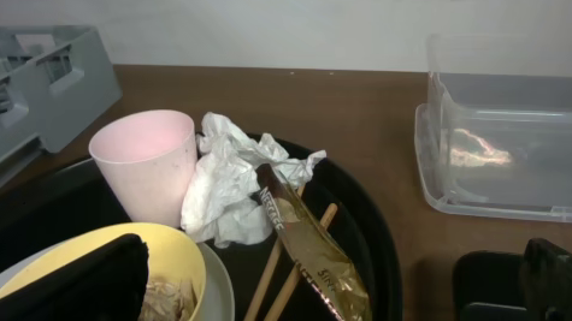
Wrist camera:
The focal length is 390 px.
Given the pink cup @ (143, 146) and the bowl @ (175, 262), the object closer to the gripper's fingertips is the bowl.
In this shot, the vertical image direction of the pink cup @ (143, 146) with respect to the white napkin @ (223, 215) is up.
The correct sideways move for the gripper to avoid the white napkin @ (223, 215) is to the right.
